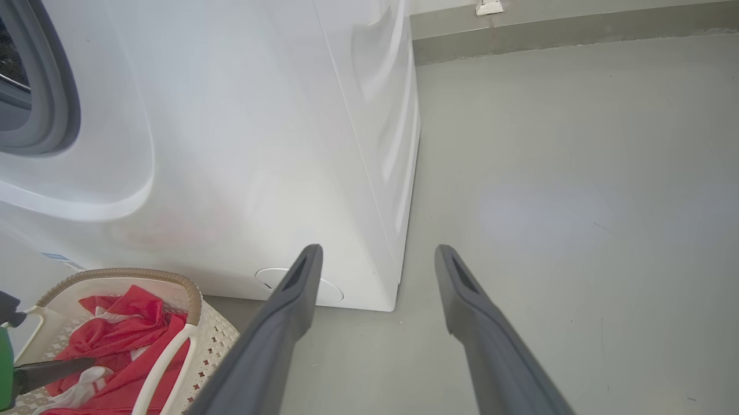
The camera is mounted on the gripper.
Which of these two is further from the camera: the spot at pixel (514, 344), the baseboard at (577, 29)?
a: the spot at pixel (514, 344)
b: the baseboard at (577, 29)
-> b
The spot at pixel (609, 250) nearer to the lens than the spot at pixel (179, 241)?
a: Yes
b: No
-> b
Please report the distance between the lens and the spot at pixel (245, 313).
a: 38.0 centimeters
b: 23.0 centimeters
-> a
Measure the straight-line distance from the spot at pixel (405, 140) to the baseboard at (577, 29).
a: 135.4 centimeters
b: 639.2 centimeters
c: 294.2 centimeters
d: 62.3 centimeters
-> d
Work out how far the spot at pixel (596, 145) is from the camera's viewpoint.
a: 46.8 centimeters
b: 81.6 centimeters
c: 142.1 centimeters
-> a
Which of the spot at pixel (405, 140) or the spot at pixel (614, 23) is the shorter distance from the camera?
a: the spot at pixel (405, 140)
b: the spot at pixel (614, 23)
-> a
